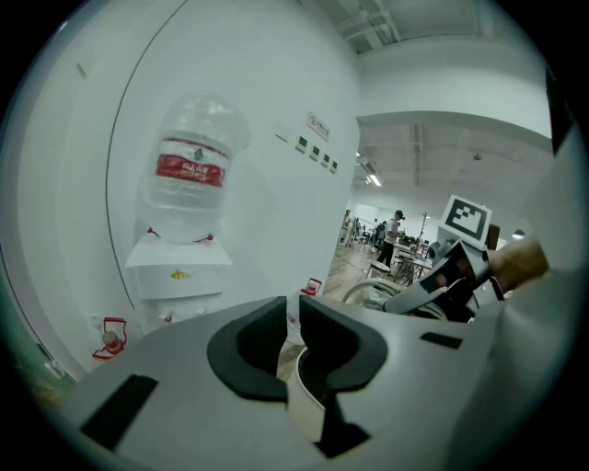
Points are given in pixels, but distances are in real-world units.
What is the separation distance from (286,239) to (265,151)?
0.532 metres

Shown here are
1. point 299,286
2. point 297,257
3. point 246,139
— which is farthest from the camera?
point 299,286

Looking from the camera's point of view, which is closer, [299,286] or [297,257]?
[297,257]

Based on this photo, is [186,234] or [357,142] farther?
[357,142]

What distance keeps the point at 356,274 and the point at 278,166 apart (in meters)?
2.802

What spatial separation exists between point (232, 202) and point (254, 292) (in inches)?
21.97

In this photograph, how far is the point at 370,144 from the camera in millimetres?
3259

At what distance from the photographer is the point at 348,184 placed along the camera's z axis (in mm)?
1267

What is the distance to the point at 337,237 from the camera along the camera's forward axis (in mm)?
1376

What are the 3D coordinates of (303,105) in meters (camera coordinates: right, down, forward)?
(0.048, -0.797, 0.677)

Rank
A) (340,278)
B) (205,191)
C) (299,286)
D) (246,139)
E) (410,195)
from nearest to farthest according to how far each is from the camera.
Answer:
(205,191), (246,139), (299,286), (340,278), (410,195)

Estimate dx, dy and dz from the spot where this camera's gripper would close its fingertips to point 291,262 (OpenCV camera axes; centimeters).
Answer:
(-3.8, 15.4, 87.3)

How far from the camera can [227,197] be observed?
57.5 centimetres

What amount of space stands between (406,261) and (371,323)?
2505 mm

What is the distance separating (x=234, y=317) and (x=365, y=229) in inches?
221.72

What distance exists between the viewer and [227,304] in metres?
0.708

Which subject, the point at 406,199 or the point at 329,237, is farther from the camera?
the point at 406,199

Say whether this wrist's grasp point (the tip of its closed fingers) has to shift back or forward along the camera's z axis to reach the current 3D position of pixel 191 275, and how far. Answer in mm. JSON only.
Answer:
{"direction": "forward", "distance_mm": 199}

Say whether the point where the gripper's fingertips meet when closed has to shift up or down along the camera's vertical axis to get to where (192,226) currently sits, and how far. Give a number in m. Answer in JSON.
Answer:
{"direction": "up", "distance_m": 0.074}

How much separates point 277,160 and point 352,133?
3.210 feet

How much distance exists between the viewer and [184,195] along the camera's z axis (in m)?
0.290

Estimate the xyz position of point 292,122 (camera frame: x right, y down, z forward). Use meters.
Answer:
(-0.019, -0.638, 0.672)

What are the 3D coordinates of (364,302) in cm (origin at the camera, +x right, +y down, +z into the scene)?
(95.4, 94.3, 168.4)

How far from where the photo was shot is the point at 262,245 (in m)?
0.775

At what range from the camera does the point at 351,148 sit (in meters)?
1.162

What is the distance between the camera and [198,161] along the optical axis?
0.279 m

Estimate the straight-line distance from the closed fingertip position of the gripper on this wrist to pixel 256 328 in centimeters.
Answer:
4.9
